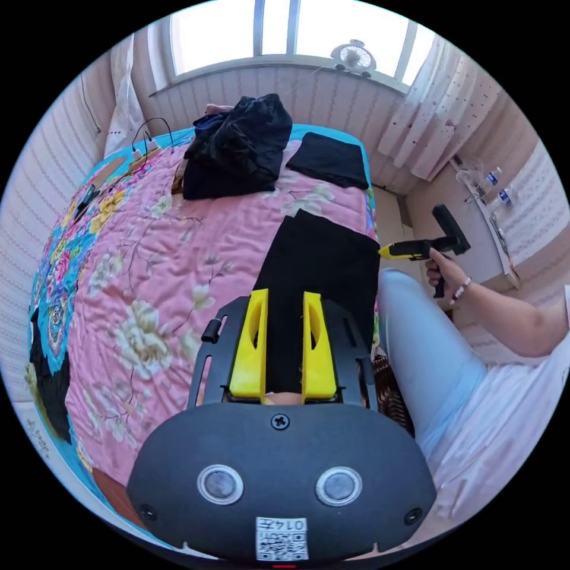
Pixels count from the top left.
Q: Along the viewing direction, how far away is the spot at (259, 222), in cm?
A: The depth is 37.2 cm.
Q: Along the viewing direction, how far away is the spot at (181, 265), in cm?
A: The depth is 33.5 cm.
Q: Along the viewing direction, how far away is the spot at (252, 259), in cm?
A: The depth is 34.1 cm.
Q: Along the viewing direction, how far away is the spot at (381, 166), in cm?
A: The depth is 108.6 cm.
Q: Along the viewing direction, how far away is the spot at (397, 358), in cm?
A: The depth is 33.1 cm.
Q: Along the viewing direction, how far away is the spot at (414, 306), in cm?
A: The depth is 32.5 cm.
